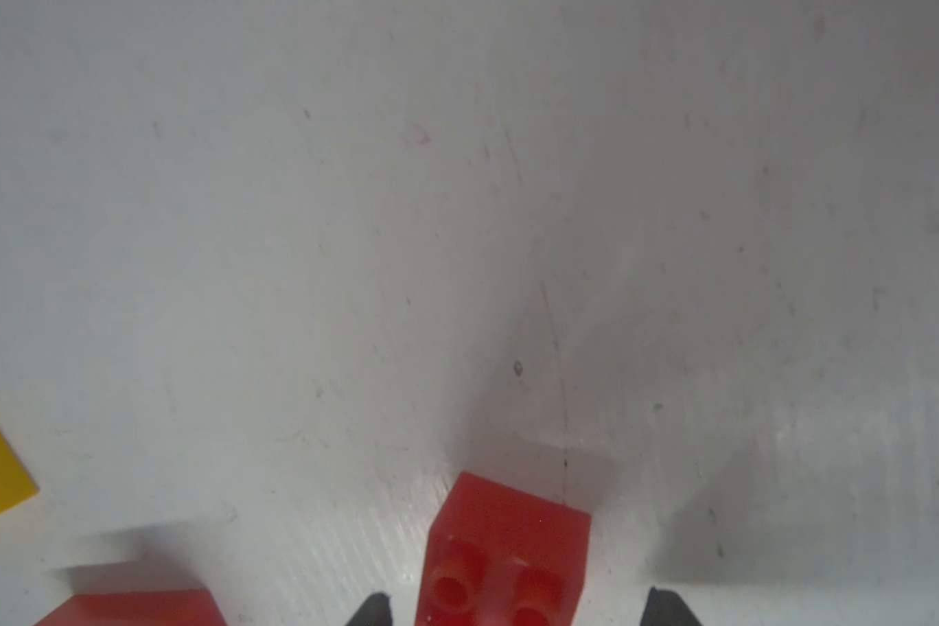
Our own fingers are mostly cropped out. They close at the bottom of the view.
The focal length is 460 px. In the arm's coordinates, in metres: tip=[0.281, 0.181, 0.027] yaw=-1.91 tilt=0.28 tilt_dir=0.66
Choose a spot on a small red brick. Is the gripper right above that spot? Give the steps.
Small red brick: pixel (506, 580)
Going straight down, the gripper lands at: (508, 609)
Error right in the picture: about 0.001 m
Error up in the picture: about 0.010 m
Picture right, in the arm's axes = (cos(yaw), sin(yaw)) = (cos(-1.91), sin(-1.91)) = (-0.333, -0.943)
Picture up, in the arm's axes = (-sin(yaw), cos(yaw)) = (0.943, -0.333)
Move = error right * picture right + error up * picture up = 0.001 * (-0.333, -0.943) + 0.010 * (0.943, -0.333) = (0.009, -0.004) m
New position = tip + move = (0.281, 0.181) + (0.009, -0.004) = (0.290, 0.177) m
Length of the move = sqrt(0.009^2 + (-0.004)^2) = 0.010 m
Lined up (within 0.02 m)? 0.010 < 0.02, so yes
